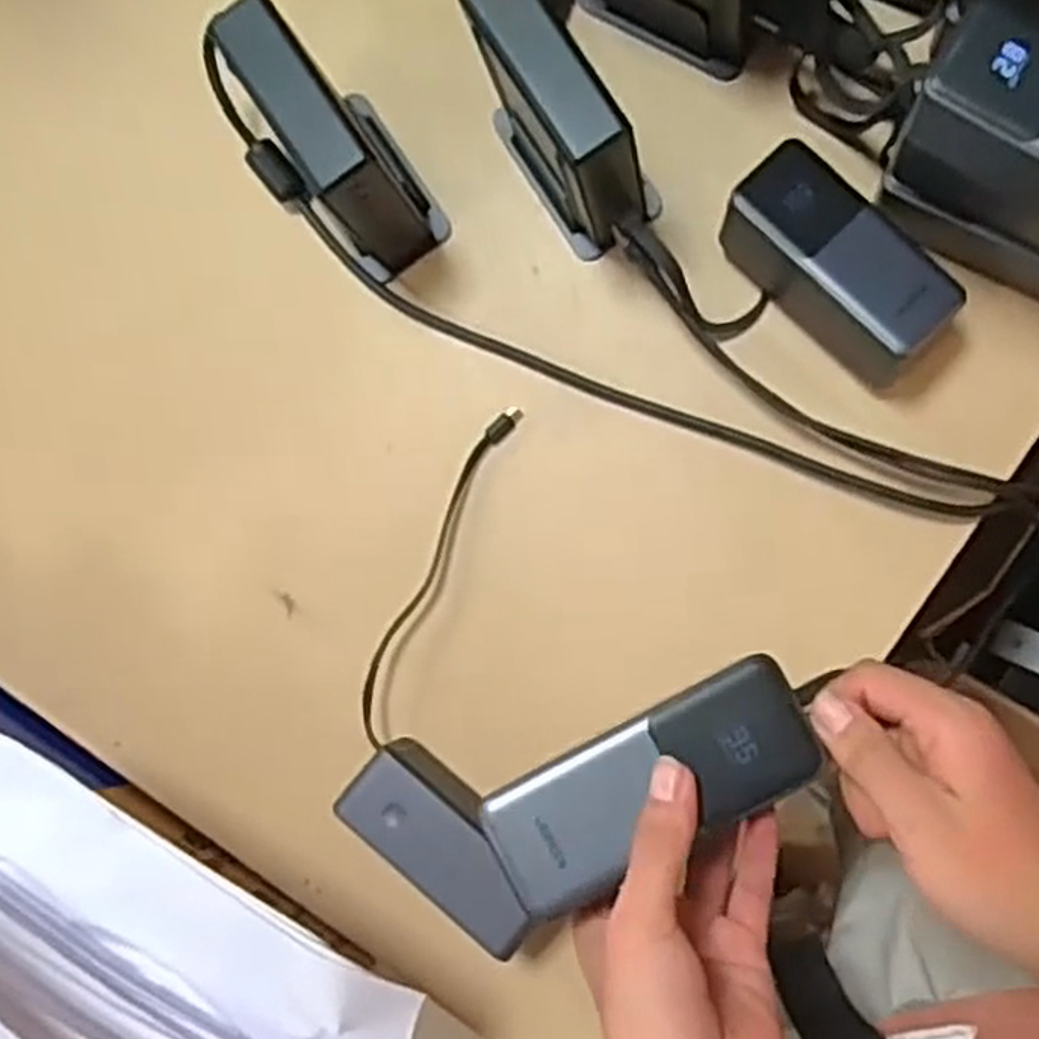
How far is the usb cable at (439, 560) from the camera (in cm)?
61.0
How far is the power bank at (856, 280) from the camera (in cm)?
57.4
